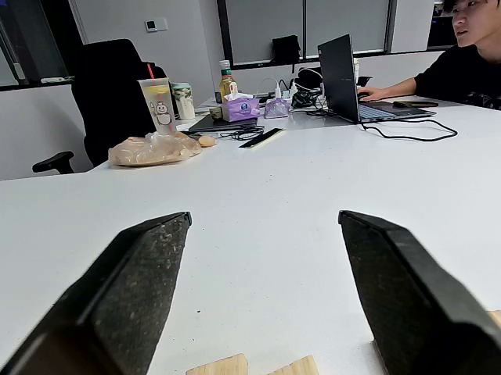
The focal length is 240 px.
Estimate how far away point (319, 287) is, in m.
0.210
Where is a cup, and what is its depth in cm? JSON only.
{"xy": [182, 90], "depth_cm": 101.0}
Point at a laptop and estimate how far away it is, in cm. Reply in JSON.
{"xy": [352, 111], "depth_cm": 75.4}
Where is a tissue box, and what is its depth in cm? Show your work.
Pixel: (237, 109)
Edge pixels: (222, 112), (258, 106)
Size in the image = sqrt((258 - 222)^2 + (112 - 106)^2) = 36 px
Physical size: about 14.3 cm
Depth = focal length * physical size / size in the image = 240 * 14.3 / 36 = 95.3 cm
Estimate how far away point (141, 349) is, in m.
0.063
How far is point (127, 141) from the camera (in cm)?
58.6
